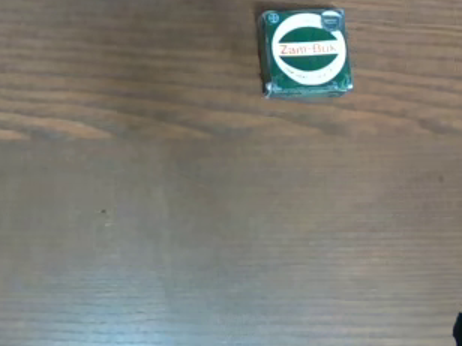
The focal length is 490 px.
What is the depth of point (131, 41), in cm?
37.6
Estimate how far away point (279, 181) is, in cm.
37.0
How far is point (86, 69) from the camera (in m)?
0.369
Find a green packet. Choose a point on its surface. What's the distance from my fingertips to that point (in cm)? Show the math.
Where the fingertips would meet: pixel (212, 324), depth ~ 9.5 cm
Green packet: pixel (305, 53), depth ~ 36.1 cm
Ahead = object depth - fingertip depth = 36.1 - 9.5 = 26.6 cm
Right of the fingertips ~ 6.6 cm
Down from the fingertips ~ -10.7 cm
Total distance = sqrt(ahead**2 + right**2 + down**2) = sqrt(26.6**2 + 6.6**2 + (-10.7)**2) = 29.4 cm
